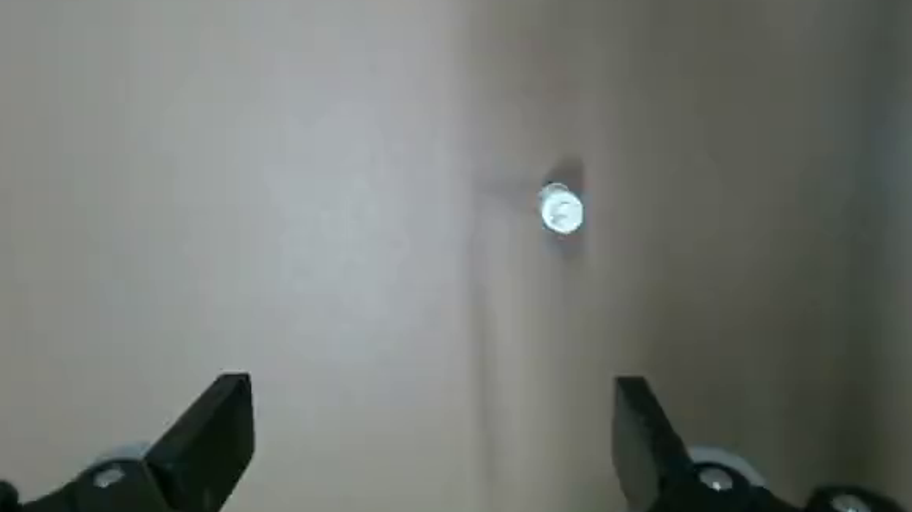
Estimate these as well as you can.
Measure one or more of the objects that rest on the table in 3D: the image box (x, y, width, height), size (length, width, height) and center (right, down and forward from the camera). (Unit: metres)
1. small white cylinder: [539, 183, 46, 52], [0.036, 0.033, 0.050], [0.090, -0.044, 0.531] m

